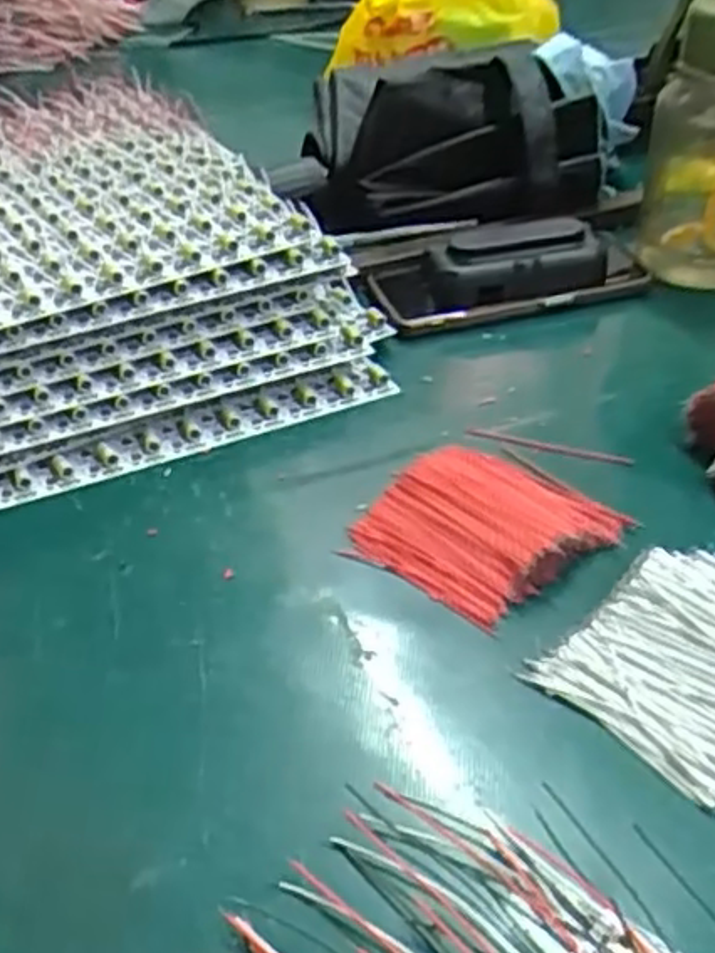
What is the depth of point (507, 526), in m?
0.433
